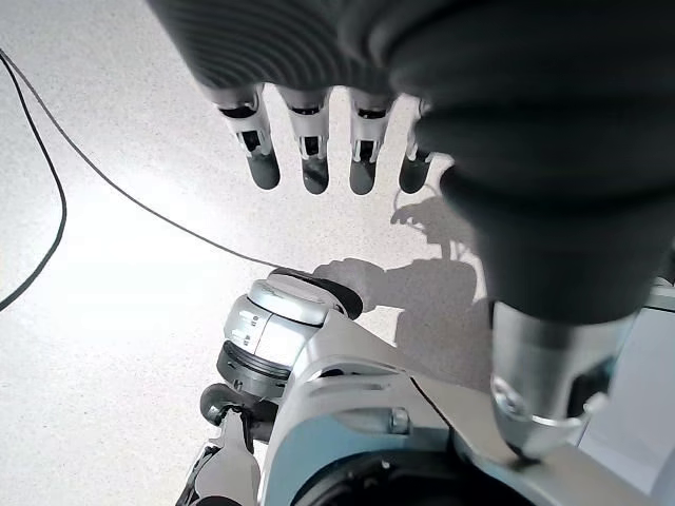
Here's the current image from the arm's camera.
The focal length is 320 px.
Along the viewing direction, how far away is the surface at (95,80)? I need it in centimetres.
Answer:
51.8
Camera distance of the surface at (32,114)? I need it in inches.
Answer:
19.9
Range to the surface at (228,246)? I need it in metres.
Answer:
0.574
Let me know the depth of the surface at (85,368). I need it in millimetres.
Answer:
540
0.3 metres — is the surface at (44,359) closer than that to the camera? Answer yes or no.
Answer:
no
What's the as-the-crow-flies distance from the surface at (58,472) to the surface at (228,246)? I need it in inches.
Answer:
18.5
